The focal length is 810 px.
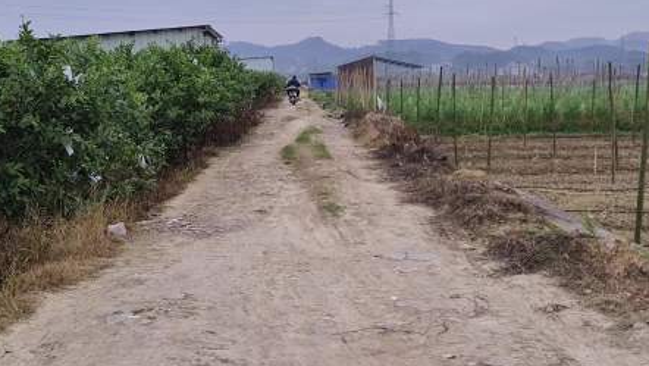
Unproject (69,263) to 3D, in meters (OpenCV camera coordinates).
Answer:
(-2.11, 0.67, 6.63)

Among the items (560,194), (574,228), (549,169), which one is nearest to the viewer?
(574,228)

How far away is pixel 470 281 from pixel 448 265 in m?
0.58

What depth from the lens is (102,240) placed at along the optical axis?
747 centimetres

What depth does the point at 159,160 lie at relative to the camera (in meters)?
11.0

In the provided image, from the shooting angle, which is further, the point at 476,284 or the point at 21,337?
the point at 476,284

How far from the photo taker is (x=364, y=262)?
7188mm

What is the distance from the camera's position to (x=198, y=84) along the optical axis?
13903 mm

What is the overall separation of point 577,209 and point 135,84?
19.2 feet

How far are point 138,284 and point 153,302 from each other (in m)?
0.57

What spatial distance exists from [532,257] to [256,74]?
2923 centimetres

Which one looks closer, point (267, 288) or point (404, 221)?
point (267, 288)

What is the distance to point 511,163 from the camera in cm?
1601

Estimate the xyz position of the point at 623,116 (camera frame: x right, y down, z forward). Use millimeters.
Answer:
(7982, -1776, 22016)

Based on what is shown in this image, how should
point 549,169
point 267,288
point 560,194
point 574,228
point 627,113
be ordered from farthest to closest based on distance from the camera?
point 627,113 > point 549,169 > point 560,194 > point 574,228 > point 267,288

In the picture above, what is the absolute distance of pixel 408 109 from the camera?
86.7 ft

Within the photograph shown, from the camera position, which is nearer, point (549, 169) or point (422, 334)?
point (422, 334)

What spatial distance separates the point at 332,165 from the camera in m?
14.2

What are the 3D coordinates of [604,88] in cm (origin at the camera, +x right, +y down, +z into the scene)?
(877, -296, 2579)

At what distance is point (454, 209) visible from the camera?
30.4ft

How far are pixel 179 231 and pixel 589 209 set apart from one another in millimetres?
5324

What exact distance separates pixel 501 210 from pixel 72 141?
14.5 ft

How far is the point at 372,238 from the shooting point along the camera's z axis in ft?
26.9
